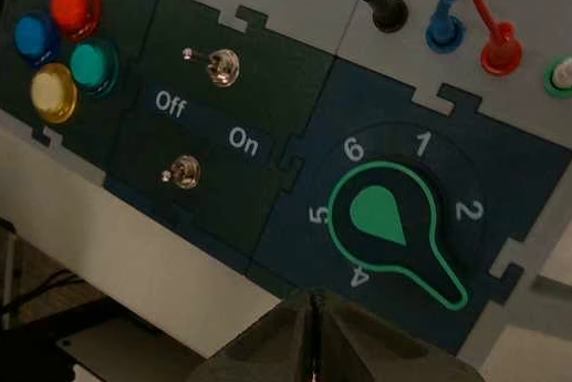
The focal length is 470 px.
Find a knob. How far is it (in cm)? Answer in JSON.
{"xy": [380, 216], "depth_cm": 17.8}
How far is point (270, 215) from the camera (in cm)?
22.0
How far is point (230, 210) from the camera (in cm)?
23.0
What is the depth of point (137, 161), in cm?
25.0
